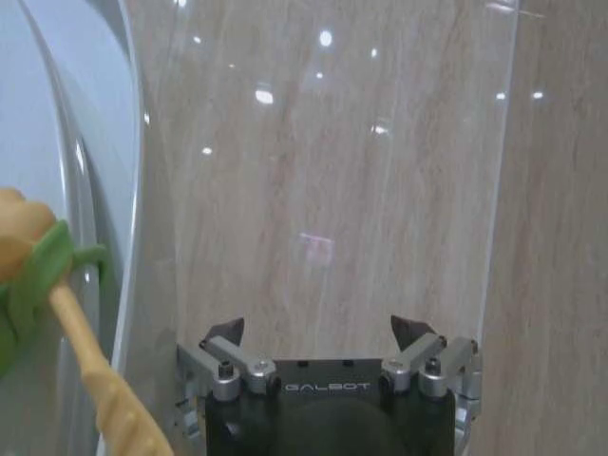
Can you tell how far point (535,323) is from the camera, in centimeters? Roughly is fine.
34 centimeters.
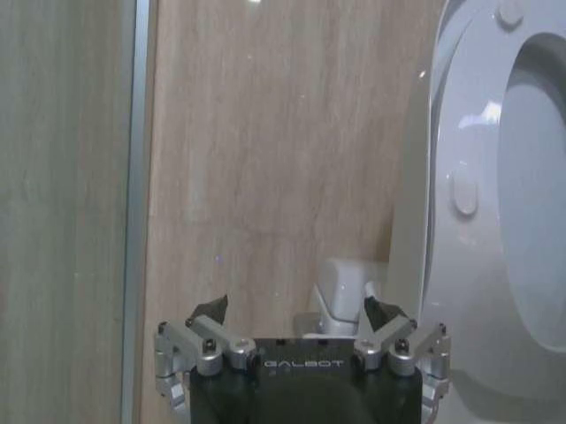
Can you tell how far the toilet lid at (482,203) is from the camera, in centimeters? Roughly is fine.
33 centimeters.
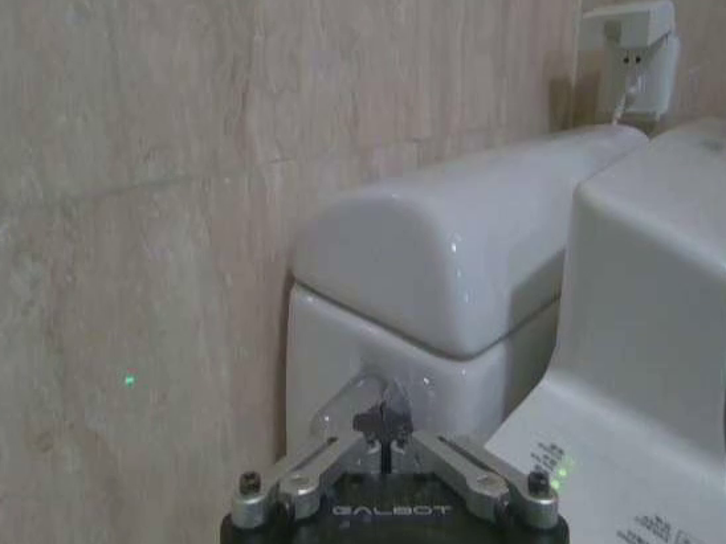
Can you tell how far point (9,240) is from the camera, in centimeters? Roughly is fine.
21 centimeters.
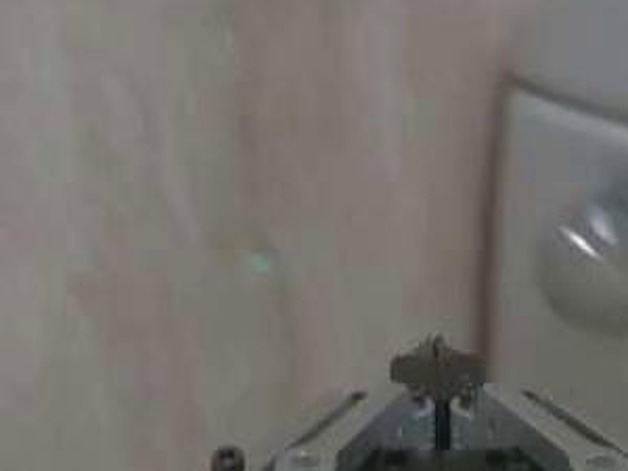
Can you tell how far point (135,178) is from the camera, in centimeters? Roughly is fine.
30 centimeters.
